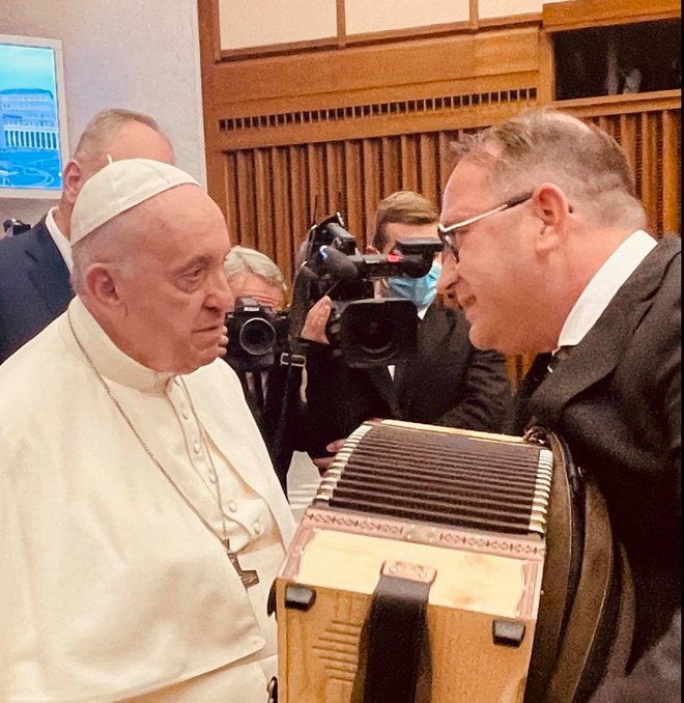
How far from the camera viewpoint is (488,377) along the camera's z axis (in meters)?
3.04

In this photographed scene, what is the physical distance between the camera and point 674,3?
13.8 ft

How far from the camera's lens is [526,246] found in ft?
5.52

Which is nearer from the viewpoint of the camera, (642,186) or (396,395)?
(396,395)

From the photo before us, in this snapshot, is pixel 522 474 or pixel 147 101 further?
pixel 147 101

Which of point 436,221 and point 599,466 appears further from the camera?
point 436,221

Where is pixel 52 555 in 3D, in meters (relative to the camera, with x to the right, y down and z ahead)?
(-0.54, 0.38, 1.80)

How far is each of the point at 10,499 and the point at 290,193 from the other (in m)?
3.45

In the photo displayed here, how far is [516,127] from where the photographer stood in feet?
5.83

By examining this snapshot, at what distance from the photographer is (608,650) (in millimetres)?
1302

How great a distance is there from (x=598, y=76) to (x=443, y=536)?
3.82 m

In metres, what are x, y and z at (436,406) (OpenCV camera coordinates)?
(0.29, 0.17, 2.98)

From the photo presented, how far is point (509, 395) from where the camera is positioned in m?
3.09

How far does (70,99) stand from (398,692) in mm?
4649

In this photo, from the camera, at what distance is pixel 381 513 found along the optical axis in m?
1.35

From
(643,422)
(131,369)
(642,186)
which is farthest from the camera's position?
(642,186)

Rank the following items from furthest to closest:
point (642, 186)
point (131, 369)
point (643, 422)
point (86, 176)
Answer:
point (642, 186)
point (86, 176)
point (131, 369)
point (643, 422)

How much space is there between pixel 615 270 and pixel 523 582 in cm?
60

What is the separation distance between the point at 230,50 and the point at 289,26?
13.5 inches

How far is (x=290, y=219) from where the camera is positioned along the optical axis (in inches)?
201

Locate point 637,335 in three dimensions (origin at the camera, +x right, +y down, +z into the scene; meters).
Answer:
(0.40, -0.02, 1.31)

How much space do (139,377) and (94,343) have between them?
12cm

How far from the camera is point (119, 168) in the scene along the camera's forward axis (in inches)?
79.5
